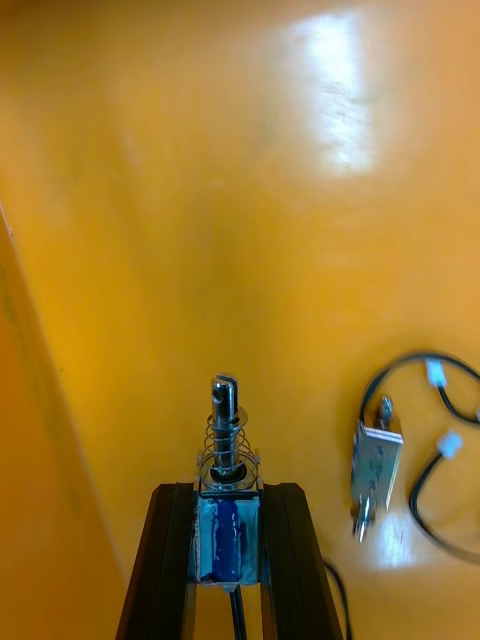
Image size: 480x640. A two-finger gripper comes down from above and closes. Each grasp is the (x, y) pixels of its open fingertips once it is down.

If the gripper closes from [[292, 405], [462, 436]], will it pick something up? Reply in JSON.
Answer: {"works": true}

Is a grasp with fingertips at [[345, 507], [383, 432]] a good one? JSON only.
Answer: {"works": false, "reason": "too_narrow"}

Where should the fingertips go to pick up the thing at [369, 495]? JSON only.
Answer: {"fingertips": [[315, 463], [411, 478]]}

